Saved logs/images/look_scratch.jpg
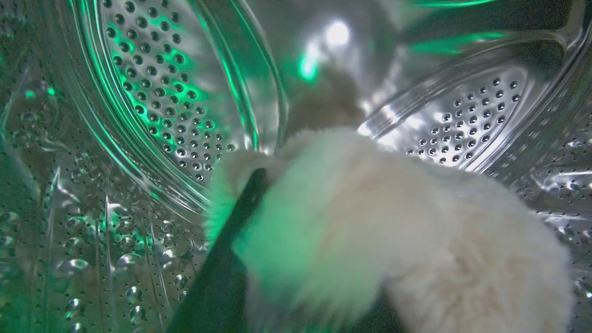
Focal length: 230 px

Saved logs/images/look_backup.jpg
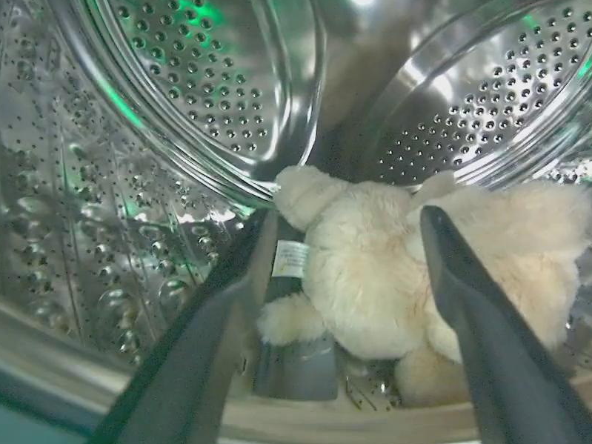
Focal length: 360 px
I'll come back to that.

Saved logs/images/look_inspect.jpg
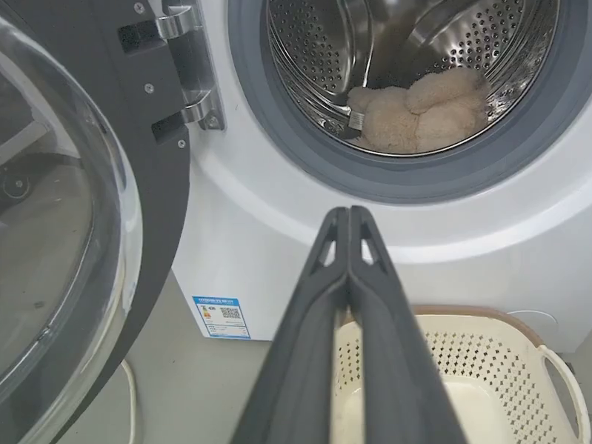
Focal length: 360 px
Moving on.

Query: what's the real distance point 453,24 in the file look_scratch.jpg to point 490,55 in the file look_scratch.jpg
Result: Point 490,55 in the file look_scratch.jpg lies at a distance from point 453,24 in the file look_scratch.jpg of about 6.5 centimetres.
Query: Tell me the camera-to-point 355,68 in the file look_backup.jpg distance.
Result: Looking through the camera, point 355,68 in the file look_backup.jpg is about 33.7 centimetres away.
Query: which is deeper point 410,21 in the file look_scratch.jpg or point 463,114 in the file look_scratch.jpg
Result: Given point 410,21 in the file look_scratch.jpg and point 463,114 in the file look_scratch.jpg, the farther one from the lens is point 463,114 in the file look_scratch.jpg.
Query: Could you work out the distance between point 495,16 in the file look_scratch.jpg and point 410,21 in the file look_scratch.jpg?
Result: Between point 495,16 in the file look_scratch.jpg and point 410,21 in the file look_scratch.jpg, the distance is 8.8 centimetres.
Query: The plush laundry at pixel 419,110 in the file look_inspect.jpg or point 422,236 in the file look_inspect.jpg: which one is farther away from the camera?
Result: Seen from the camera, of the plush laundry at pixel 419,110 in the file look_inspect.jpg and point 422,236 in the file look_inspect.jpg the further one is the plush laundry at pixel 419,110 in the file look_inspect.jpg.
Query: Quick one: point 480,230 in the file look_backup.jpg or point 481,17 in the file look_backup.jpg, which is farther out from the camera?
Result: From the camera's viewpoint, the farther of point 481,17 in the file look_backup.jpg and point 480,230 in the file look_backup.jpg is point 481,17 in the file look_backup.jpg.
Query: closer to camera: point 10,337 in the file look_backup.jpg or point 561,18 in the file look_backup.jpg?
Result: From the camera's viewpoint, the closer of point 10,337 in the file look_backup.jpg and point 561,18 in the file look_backup.jpg is point 10,337 in the file look_backup.jpg.
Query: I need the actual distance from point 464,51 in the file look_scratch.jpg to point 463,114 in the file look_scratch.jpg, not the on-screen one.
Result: From point 464,51 in the file look_scratch.jpg to point 463,114 in the file look_scratch.jpg it is 7.2 centimetres.
